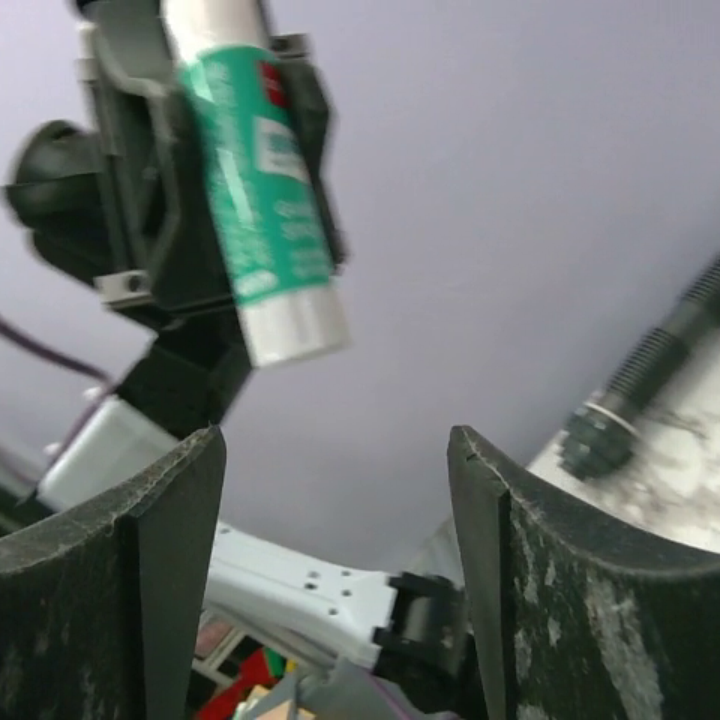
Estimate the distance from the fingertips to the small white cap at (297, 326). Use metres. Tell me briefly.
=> 0.053 m.
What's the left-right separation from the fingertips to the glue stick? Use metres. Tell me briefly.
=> Around 0.010 m left.
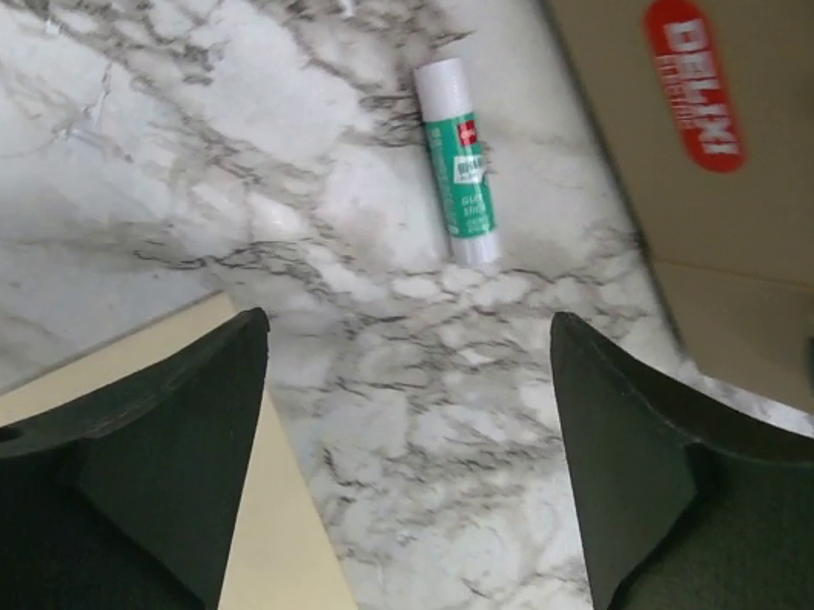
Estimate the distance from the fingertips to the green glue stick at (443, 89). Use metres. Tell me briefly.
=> 0.111 m.
